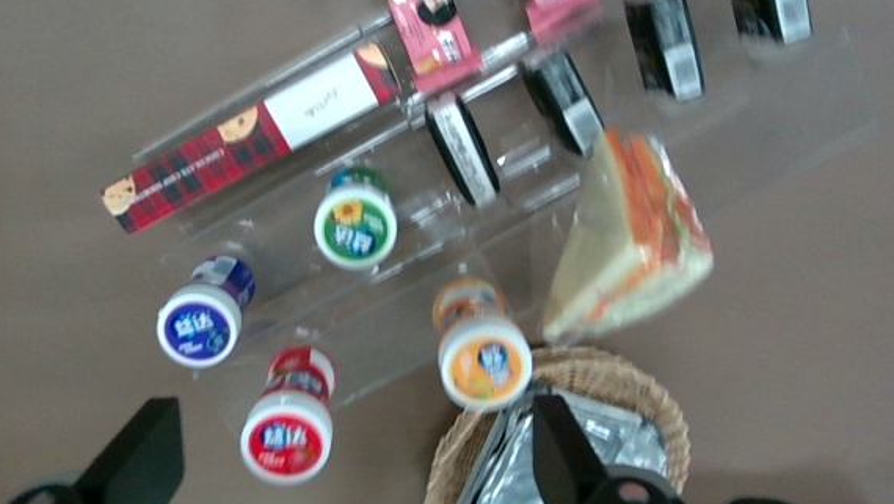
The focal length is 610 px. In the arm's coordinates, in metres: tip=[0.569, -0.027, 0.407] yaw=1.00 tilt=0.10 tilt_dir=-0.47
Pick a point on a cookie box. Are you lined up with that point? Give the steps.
Cookie box: at (245, 138)
Where the gripper would land: (383, 185)
Offset right in the picture ≈ -0.100 m
Offset up in the picture ≈ 0.028 m
Picture right, in the arm's axes = (cos(yaw), sin(yaw)) = (cos(1.00), sin(1.00)) = (0.540, 0.841)
Picture up, in the arm's axes = (-sin(yaw), cos(yaw)) = (-0.841, 0.540)
Move = offset right × picture right + offset up × picture up = -0.100 × (0.540, 0.841) + 0.028 × (-0.841, 0.540) = (-0.078, -0.069) m
Goal = tip + move = (0.569, -0.027) + (-0.078, -0.069) = (0.491, -0.096) m
Distance to move = √((-0.078)² + (-0.069)²) = 0.104 m
Lined up (within 0.02 m)? 0.104 ≥ 0.02, so no
